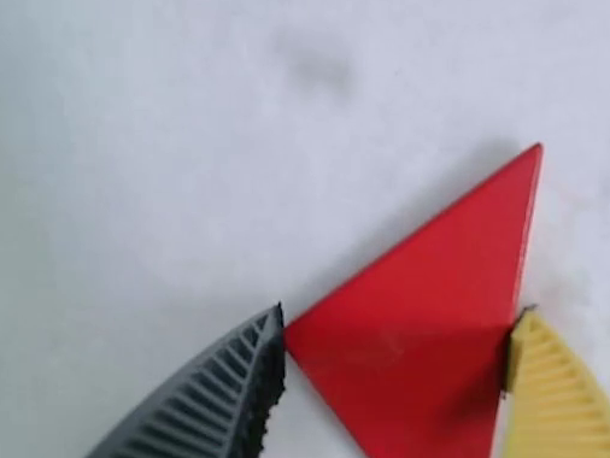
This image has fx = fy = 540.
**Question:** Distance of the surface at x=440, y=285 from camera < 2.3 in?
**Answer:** No

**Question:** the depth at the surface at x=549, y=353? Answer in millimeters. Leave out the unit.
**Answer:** 104

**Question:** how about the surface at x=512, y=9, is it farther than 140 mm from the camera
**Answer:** No

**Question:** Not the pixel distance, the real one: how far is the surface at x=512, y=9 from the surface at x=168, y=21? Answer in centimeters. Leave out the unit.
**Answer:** 7.5

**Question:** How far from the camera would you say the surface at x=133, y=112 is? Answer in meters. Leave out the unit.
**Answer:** 0.127

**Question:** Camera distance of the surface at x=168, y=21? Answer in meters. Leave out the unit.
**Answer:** 0.124

